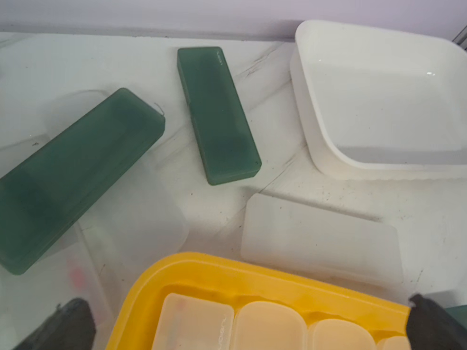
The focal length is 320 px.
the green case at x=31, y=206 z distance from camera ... 28.7 cm.
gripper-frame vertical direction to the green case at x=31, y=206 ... Down.
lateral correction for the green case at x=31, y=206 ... Left.
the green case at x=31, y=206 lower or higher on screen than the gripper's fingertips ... Higher.
